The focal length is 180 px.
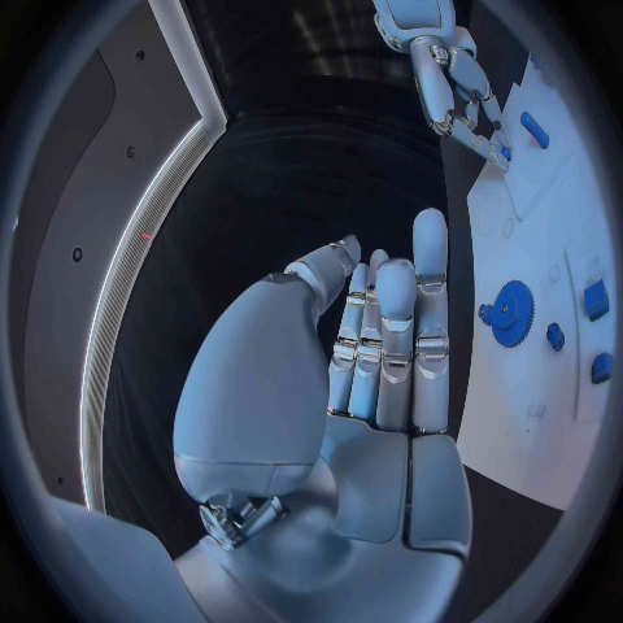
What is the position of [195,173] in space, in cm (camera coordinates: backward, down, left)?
(-104.8, -89.3, 95.5)

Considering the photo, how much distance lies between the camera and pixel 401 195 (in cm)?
72.2

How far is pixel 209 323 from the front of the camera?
66.3cm

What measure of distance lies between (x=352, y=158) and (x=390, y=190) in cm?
27.1

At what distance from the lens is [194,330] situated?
0.675 meters

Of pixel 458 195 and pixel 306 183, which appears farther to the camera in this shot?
pixel 306 183

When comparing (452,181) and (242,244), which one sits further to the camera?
(242,244)

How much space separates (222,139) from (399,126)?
1.439 meters

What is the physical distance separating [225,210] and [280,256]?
0.460m

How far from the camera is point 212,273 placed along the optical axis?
734 millimetres

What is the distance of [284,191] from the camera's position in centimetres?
80.4

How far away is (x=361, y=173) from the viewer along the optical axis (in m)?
0.783

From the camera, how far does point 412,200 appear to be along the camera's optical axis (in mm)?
708

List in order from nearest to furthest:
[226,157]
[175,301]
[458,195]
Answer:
1. [458,195]
2. [175,301]
3. [226,157]

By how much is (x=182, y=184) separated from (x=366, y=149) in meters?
1.382

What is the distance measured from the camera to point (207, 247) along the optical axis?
785 millimetres

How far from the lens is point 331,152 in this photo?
854 mm

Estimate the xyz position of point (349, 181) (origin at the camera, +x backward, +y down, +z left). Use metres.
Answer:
(-0.775, -0.523, -0.177)

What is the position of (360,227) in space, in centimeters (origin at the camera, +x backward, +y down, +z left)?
(-69.5, -28.5, -19.4)

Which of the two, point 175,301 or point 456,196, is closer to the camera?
point 456,196

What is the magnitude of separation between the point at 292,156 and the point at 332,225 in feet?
1.701

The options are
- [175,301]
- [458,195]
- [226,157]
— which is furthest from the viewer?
[226,157]

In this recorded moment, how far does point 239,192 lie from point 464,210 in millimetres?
1018
